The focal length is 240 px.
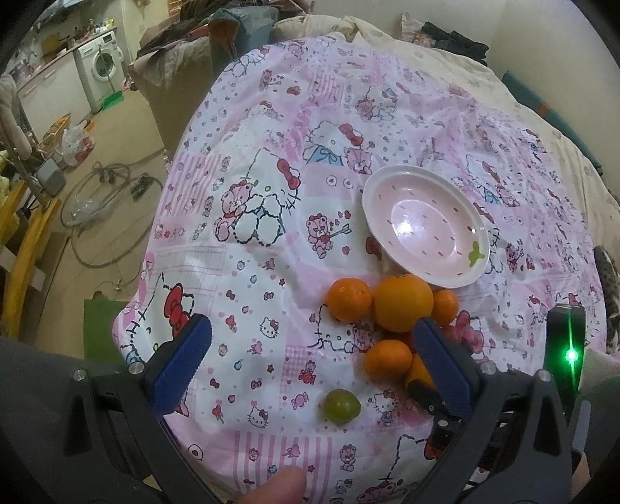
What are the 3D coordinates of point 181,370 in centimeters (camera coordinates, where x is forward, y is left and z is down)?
(7.2, 4.9, 4.6)

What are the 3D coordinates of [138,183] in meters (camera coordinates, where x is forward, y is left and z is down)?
(0.882, 0.819, -0.306)

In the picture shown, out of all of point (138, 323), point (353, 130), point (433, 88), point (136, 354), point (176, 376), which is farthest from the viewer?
point (433, 88)

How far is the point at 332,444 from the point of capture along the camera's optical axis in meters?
0.152

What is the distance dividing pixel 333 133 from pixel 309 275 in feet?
0.829

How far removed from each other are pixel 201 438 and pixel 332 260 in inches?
8.63

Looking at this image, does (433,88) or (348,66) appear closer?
(348,66)

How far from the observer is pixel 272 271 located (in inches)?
9.03

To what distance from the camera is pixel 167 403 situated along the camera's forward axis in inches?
2.26

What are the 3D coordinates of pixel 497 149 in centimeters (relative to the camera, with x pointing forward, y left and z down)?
(41.6, -45.8, -24.5)

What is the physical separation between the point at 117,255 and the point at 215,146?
760 mm

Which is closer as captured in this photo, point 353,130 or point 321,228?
point 321,228

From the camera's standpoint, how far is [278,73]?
1.290 feet

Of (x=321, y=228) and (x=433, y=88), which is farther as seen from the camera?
(x=433, y=88)

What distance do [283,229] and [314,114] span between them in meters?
0.273

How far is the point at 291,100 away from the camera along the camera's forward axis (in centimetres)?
38.9

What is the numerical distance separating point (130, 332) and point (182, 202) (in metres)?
0.182

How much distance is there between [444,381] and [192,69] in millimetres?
806

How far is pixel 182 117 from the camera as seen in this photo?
64.7cm

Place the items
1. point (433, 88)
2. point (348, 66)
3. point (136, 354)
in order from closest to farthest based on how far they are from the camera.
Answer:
point (136, 354) → point (348, 66) → point (433, 88)

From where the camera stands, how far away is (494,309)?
0.773 ft

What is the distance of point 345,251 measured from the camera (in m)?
0.259

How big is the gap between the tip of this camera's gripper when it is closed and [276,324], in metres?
0.086

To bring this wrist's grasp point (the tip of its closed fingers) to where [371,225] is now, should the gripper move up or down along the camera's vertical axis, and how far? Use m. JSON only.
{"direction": "up", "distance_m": 0.060}

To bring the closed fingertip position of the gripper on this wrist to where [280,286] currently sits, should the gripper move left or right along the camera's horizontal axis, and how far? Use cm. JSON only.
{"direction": "left", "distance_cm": 2.9}

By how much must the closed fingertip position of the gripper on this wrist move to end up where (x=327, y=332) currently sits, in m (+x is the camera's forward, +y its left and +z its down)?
(0.086, -0.016, 0.045)

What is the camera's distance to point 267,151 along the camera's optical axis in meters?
0.288
